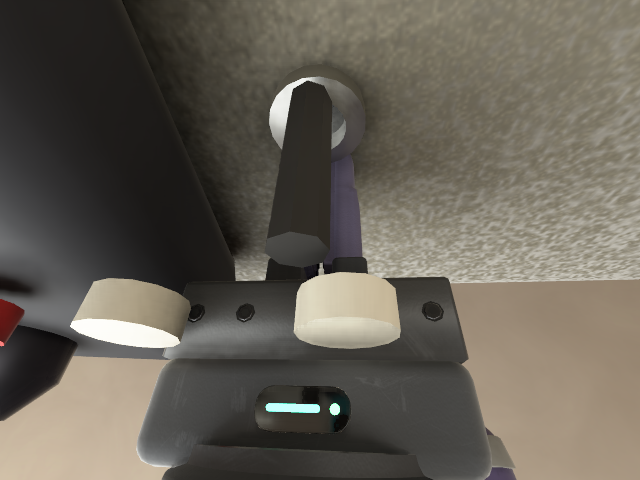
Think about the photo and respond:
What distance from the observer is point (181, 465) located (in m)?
0.055

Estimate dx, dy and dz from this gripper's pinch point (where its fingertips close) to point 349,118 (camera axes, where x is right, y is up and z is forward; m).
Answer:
(0.008, 0.009, -0.030)

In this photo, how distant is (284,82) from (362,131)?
31 millimetres

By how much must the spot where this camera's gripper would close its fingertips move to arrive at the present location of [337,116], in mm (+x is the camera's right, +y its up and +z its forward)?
(4, 13, -21)

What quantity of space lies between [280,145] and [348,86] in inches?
1.27

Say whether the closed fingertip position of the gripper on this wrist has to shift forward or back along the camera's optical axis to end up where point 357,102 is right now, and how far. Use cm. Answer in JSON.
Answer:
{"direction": "back", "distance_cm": 3.4}

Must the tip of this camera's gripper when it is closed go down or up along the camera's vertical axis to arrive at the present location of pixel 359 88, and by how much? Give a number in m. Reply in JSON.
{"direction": "up", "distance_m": 0.020}

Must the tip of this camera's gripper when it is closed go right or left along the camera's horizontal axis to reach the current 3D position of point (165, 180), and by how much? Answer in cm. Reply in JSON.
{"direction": "left", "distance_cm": 4.9}

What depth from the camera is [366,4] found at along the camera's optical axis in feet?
0.258

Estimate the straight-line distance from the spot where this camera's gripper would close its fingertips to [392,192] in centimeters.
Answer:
3.7

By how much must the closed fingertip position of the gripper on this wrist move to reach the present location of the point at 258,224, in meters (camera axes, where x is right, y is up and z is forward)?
(-0.037, -0.024, 0.036)

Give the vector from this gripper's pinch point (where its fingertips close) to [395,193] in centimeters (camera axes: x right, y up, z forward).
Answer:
(3.5, -1.0, 1.2)

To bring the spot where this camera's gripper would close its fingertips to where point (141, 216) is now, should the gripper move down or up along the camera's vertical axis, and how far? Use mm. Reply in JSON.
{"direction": "down", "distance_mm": 26}

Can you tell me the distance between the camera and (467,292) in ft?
4.303

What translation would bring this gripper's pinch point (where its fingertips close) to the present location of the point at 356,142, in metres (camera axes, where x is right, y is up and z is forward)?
(0.011, 0.003, -0.022)

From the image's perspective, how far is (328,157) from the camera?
2.90 inches

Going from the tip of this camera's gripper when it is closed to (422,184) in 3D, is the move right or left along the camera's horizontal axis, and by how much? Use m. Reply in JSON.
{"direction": "right", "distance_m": 0.046}

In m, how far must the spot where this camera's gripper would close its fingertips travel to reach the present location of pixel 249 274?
0.119

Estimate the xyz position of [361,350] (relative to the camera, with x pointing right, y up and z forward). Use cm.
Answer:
(0.9, -2.4, 6.2)

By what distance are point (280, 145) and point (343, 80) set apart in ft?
0.105
